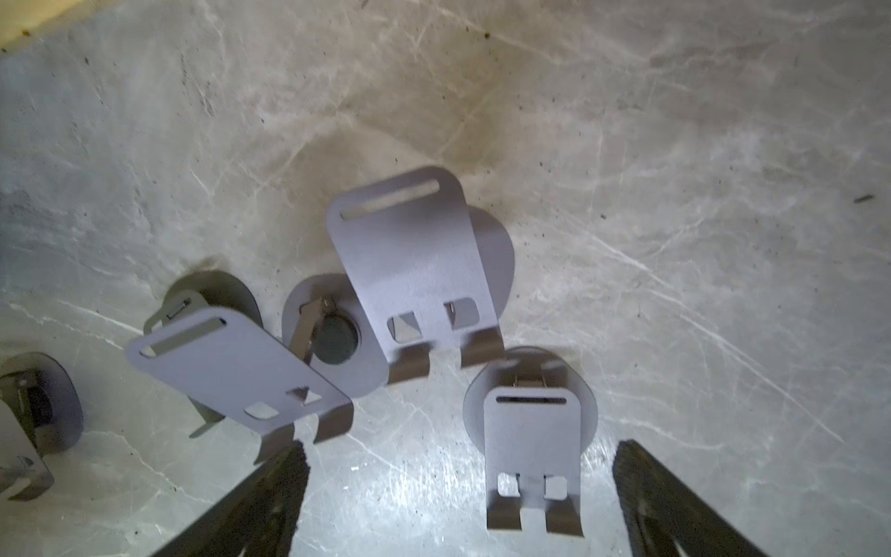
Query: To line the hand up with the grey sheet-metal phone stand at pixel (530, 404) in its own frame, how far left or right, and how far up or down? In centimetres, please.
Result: Right 4.6 centimetres and down 6.4 centimetres
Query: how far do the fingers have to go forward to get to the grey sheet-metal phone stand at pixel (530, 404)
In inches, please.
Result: 3.2 inches
